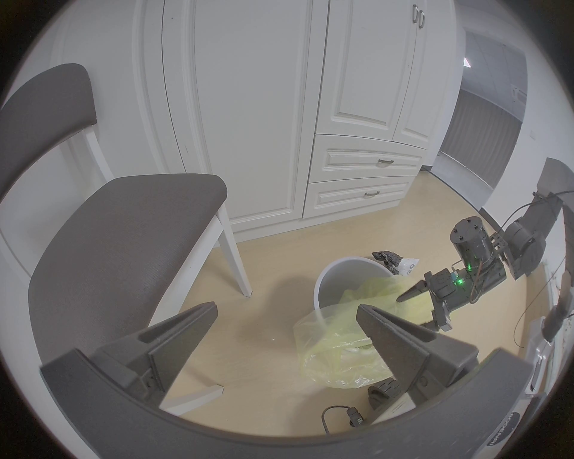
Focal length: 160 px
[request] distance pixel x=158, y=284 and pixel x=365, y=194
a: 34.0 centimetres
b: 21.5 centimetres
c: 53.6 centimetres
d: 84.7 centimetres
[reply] d
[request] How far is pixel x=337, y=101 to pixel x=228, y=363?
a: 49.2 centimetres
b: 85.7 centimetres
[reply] b
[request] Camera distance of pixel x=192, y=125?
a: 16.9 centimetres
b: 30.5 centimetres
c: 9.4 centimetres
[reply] b
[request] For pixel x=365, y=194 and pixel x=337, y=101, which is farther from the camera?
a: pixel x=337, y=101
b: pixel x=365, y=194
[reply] b
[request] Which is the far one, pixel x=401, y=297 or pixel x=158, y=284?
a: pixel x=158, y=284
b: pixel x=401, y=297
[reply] b
